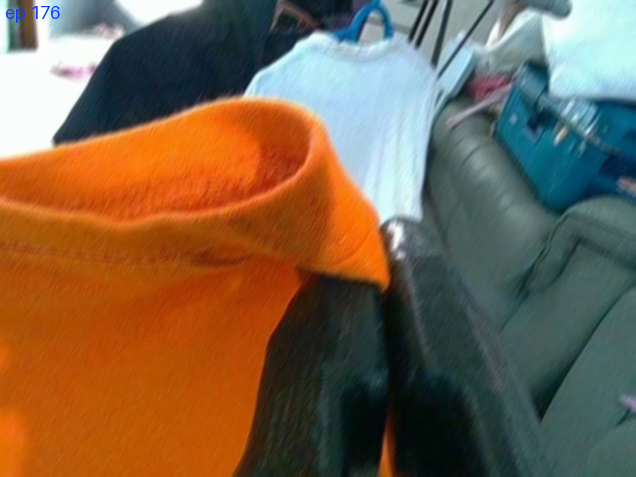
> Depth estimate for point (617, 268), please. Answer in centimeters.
Approx. 82.3 cm.
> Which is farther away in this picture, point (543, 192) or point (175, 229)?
Point (543, 192).
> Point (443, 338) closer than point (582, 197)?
Yes.
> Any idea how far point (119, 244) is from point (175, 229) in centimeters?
Approx. 1.3 cm.
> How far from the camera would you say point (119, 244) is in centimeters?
Approx. 7.6 cm.
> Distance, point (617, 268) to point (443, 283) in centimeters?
Approx. 92.2 cm.
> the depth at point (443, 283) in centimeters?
Approx. 6.8 cm.
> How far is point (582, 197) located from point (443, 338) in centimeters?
Approx. 108.2 cm.
